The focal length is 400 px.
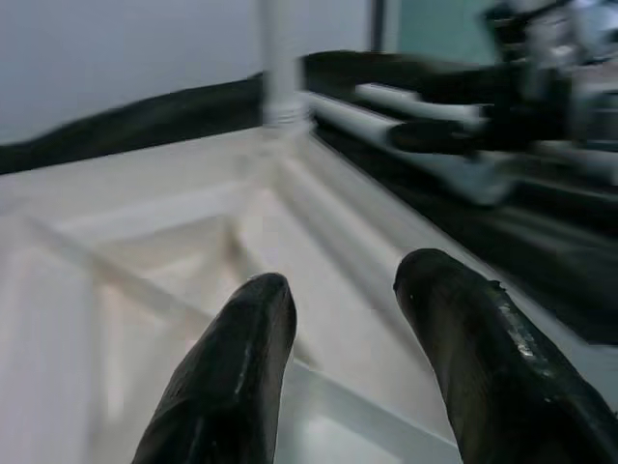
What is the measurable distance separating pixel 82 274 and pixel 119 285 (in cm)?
2.8

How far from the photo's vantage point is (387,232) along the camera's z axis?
0.278 m

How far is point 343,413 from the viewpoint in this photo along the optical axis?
18.8 centimetres

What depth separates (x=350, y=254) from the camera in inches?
10.68

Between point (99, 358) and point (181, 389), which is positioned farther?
point (99, 358)

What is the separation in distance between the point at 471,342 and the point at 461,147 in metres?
0.279

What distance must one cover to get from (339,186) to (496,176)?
131mm

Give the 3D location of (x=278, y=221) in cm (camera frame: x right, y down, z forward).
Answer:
(-2.7, -0.9, 30.9)

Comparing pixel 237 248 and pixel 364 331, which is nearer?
pixel 364 331

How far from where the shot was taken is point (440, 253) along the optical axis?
0.308 feet

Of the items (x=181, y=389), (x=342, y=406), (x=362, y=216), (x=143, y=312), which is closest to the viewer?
(x=181, y=389)

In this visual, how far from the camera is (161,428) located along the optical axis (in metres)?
0.057

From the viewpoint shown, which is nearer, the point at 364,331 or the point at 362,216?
the point at 364,331

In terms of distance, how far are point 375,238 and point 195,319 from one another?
0.131m

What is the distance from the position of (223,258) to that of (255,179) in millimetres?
92

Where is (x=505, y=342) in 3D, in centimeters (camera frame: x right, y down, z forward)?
(3.1, 1.8, 6.3)

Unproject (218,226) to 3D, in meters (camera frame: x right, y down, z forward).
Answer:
(-0.075, -0.005, 0.310)

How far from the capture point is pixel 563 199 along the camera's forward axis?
339mm

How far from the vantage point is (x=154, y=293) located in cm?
25.3

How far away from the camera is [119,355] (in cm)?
21.0

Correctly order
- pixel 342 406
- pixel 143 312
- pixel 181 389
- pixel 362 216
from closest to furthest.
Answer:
pixel 181 389 < pixel 342 406 < pixel 143 312 < pixel 362 216

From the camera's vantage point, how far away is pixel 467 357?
6.9 centimetres

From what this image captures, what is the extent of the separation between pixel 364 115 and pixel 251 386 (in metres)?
0.420
